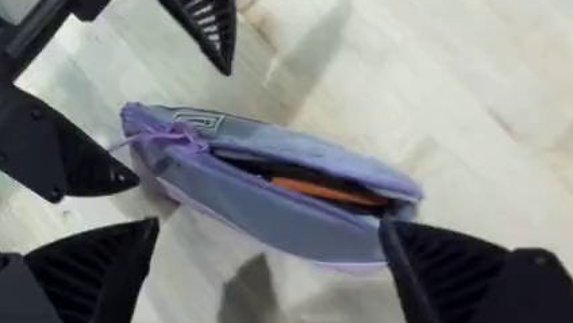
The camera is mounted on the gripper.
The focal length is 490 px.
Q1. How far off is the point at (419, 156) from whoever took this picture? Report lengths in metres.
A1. about 0.386 metres

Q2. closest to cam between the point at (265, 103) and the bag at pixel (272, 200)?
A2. the bag at pixel (272, 200)

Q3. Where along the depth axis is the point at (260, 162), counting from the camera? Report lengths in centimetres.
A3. about 33.4 centimetres

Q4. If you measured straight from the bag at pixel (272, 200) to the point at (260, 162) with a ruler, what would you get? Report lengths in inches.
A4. about 1.2 inches

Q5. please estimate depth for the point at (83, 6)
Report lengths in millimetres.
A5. about 243 millimetres

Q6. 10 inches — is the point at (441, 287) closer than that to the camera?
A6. yes

